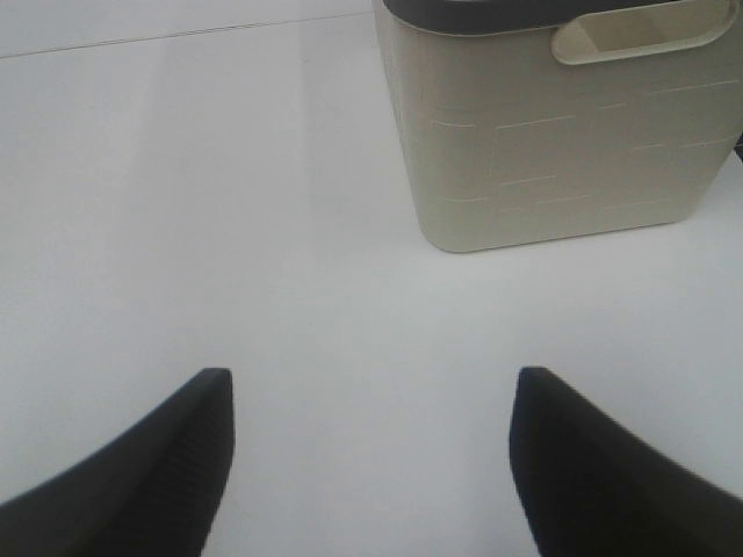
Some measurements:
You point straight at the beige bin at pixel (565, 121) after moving 12 cm right and 3 cm up.
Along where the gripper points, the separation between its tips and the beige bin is 24 cm.
